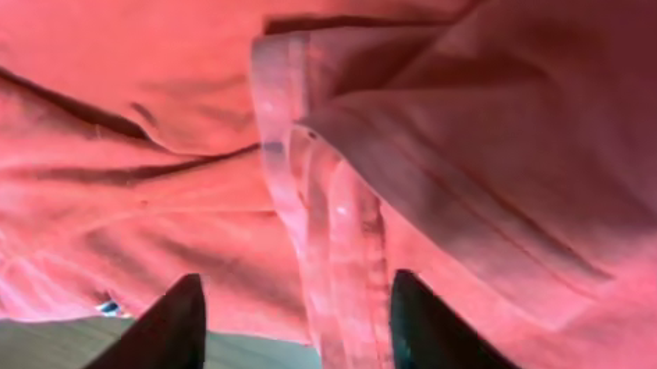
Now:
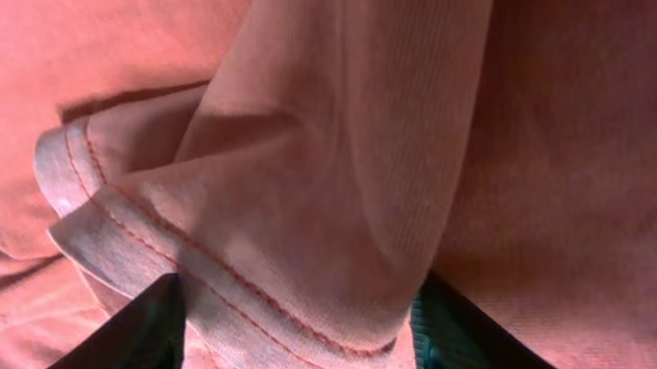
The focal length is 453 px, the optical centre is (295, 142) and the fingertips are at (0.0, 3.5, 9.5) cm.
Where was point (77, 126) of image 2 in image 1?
[297, 38]
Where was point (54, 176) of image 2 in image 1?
[267, 80]
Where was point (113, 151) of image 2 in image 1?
[326, 68]
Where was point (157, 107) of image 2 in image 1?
[384, 37]
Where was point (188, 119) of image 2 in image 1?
[415, 52]
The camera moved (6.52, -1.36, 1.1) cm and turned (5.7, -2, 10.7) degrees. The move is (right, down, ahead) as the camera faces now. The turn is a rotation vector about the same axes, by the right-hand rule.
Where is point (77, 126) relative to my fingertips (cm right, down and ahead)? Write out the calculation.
Match in image 1: (297, 38)
Lens distortion: small
Without the rotation = (297, 38) rotated by (-5.7, 2, -10.7) degrees = (298, 84)
Shift in x = 298 - 77 = 221 px
Pixels from centre = 298 - 295 = 3 px
Depth = (focal length * move right - pixels from centre * move ahead) / shift = (453 * 6.52 - 3 * 1.1) / 221 = (2953.56 - 3.3) / 221 = 2950.26 / 221 = 13.3 cm
Right of the camera = (x - centre x) * depth / focal length = (77 - 295) * 13.3 / 453 = -6.4 cm
Down from the camera = (y - centre y) * depth / focal length = (126 - 142) * 13.3 / 453 = -0.5 cm
From the fingertips = (right, down, depth) - fingertips = (-6.4, -0.5, 13.3) - (0.0, 3.5, 9.5) = (-6.4, -4.0, 3.8) cm
Is that point where the fingertips would close? no
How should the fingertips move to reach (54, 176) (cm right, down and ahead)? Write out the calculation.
Match in image 1: (267, 80)
Lens distortion: small
Without the rotation = (267, 80) rotated by (-5.7, 2, -10.7) degrees = (276, 130)
Shift in x = 276 - 54 = 222 px
Pixels from centre = 276 - 295 = -19 px
Depth = (focal length * move right - pixels from centre * move ahead) / shift = (453 * 6.52 - (-19) * 1.1) / 222 = (2953.56 - (-20.9)) / 222 = 2974.46 / 222 = 13.4 cm
Right of the camera = (x - centre x) * depth / focal length = (54 - 295) * 13.4 / 453 = -7.1 cm
Down from the camera = (y - centre y) * depth / focal length = (176 - 142) * 13.4 / 453 = 1.0 cm
From the fingertips = (right, down, depth) - fingertips = (-7.1, 1.0, 13.4) - (0.0, 3.5, 9.5) = (-7.1, -2.5, 3.9) cm
Is that point where the fingertips would close? no
